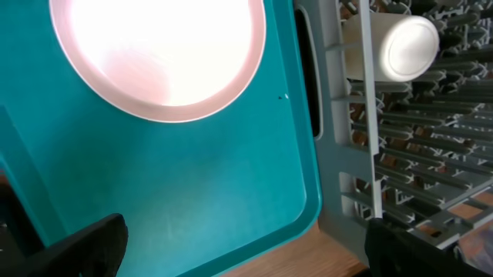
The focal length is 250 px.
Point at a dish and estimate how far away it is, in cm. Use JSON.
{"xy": [158, 54], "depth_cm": 24.5}
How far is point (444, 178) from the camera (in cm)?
36.1
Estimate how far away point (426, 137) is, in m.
0.363
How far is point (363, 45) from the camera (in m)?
0.212
